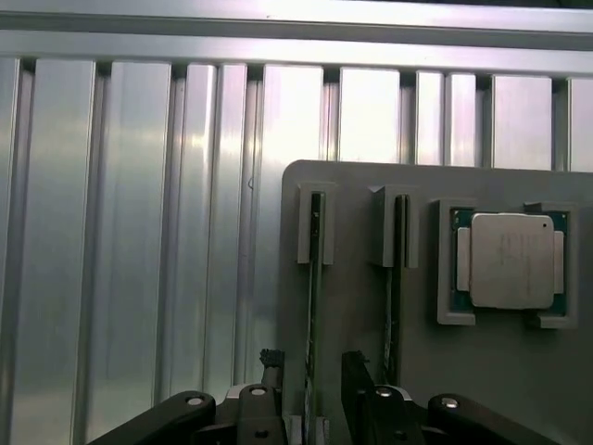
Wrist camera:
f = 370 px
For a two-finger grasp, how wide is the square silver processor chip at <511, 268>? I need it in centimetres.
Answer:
Best guess: 3.7 centimetres.
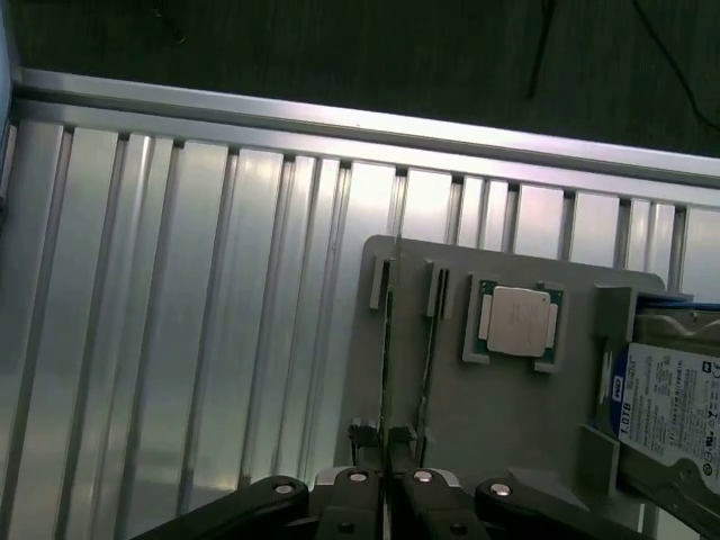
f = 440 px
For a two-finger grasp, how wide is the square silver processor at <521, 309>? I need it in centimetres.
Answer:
Best guess: 3.8 centimetres.
